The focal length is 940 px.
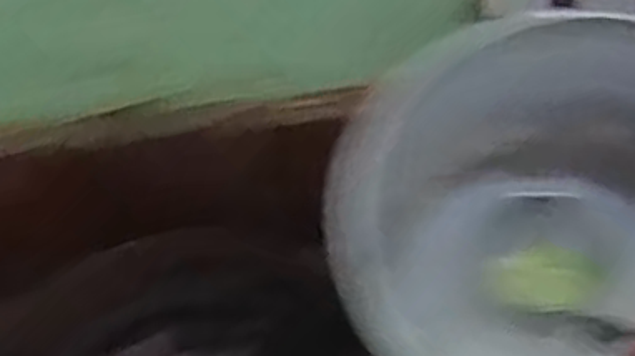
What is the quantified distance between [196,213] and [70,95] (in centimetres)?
18.7

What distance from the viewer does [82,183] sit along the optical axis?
3.584 feet

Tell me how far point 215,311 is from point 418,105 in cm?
35.3

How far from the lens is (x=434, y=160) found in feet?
3.261

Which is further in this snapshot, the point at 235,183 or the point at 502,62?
the point at 235,183

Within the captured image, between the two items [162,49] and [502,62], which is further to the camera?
[162,49]

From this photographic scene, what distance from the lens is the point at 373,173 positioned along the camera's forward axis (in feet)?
3.338

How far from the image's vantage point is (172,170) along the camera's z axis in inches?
43.17

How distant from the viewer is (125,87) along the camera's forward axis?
1032 millimetres

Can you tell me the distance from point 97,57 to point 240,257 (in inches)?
10.73

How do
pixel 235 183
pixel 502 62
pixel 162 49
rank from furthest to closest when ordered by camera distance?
pixel 235 183 > pixel 162 49 > pixel 502 62

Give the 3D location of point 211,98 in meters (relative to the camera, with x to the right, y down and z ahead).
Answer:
(-0.109, -0.083, 1.035)

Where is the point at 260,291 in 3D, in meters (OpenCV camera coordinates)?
(-0.065, 0.133, 1.116)

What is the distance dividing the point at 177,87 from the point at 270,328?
297 mm

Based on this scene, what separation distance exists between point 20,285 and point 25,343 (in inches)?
2.54

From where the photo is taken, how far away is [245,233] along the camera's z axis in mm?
1111

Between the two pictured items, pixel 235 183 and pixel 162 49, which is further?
pixel 235 183

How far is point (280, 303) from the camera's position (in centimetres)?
111.3

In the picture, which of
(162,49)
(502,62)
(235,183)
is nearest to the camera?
(502,62)

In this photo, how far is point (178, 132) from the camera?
1068 millimetres

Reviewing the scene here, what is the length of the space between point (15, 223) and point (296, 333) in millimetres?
330

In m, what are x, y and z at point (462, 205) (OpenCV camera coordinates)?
(0.152, 0.029, 0.974)

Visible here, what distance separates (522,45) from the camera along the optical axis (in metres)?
0.887
